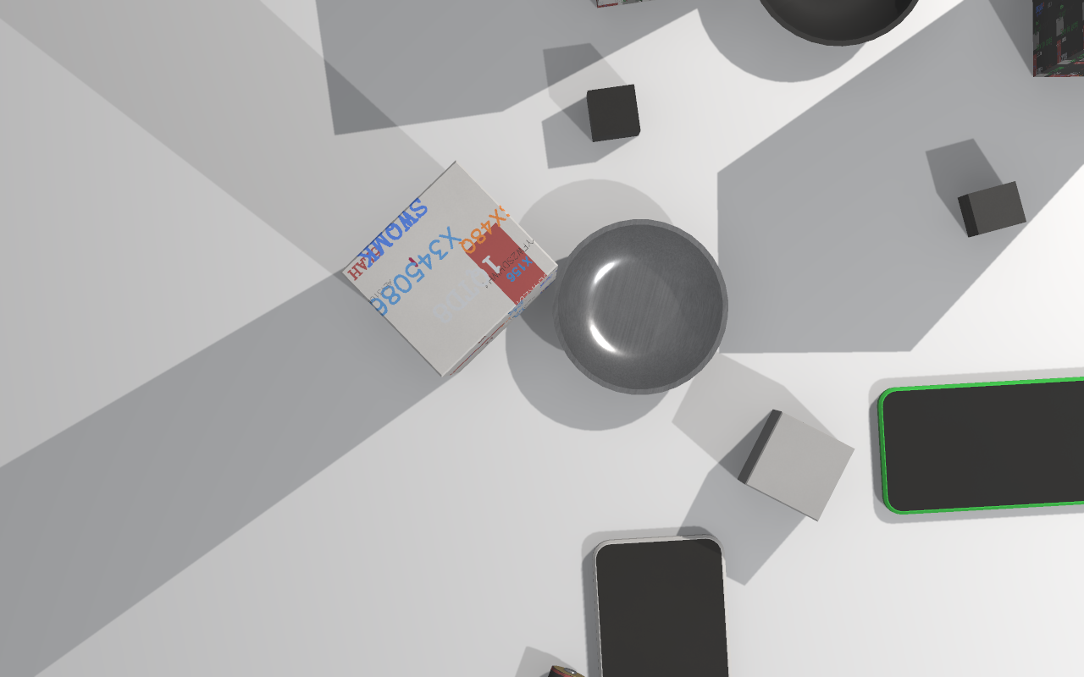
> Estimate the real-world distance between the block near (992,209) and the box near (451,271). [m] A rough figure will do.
0.33 m.
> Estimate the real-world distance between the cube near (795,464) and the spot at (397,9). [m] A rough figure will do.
0.33 m.
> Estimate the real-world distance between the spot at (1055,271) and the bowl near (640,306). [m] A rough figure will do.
0.23 m.
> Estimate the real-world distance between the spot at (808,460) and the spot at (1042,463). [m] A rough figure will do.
0.14 m.
